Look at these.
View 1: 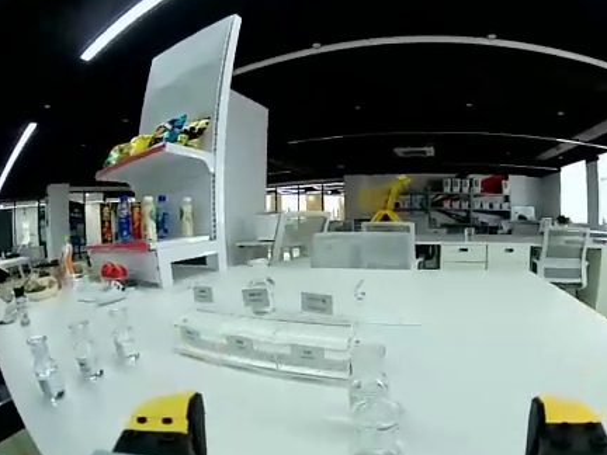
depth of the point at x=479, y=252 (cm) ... 213
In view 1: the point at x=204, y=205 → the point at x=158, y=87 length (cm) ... 92
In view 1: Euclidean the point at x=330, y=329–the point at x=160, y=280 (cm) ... 85
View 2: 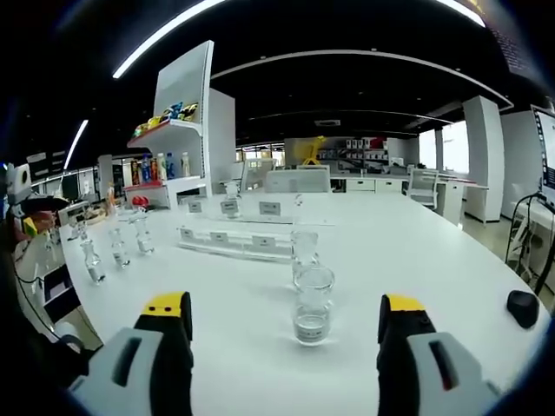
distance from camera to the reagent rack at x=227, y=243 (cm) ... 40
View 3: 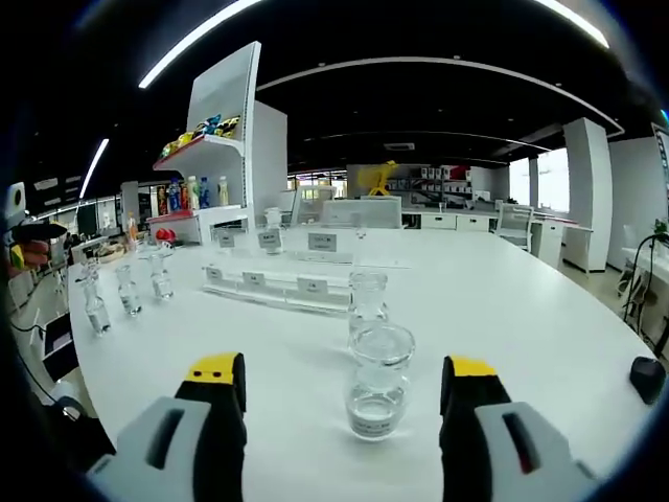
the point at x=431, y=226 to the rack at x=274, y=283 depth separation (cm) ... 193
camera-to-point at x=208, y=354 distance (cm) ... 22
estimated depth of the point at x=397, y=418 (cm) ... 12
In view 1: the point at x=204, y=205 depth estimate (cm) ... 132
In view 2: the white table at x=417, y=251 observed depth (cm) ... 33
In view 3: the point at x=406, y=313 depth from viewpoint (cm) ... 32
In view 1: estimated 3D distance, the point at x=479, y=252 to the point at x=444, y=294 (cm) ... 173
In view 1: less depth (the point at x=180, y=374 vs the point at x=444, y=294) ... point at x=180, y=374
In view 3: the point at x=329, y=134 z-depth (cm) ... 477
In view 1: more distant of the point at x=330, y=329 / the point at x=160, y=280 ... point at x=160, y=280
